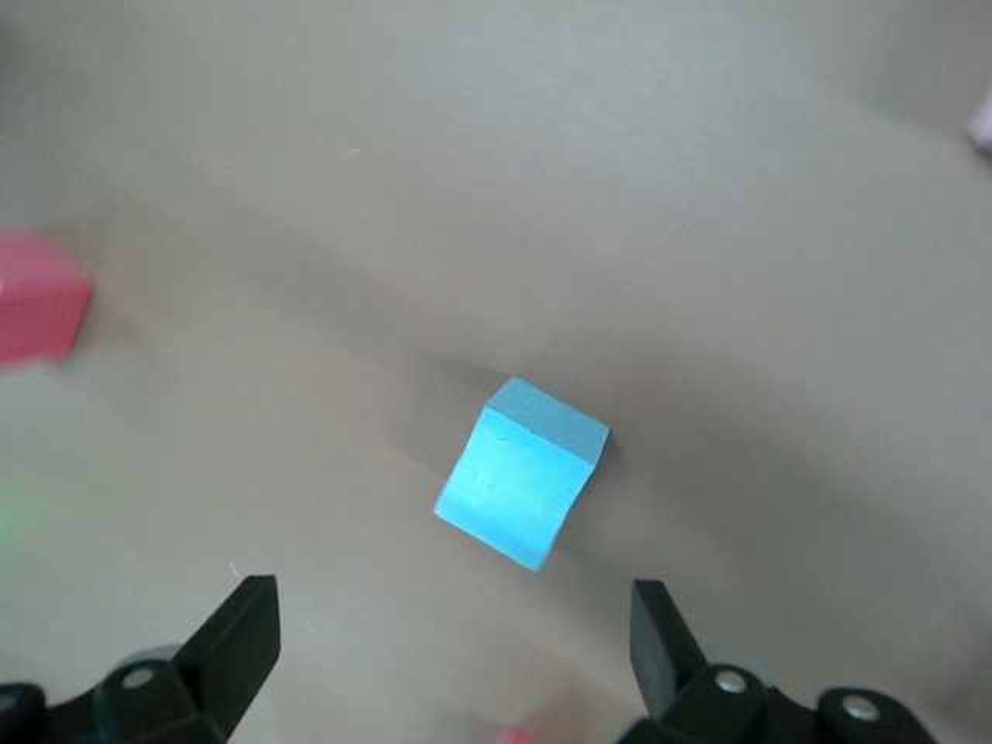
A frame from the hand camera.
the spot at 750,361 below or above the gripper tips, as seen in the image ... above
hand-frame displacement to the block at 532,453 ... 27 millimeters right, 11 millimeters up and 111 millimeters forward
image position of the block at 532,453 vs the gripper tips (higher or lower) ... higher
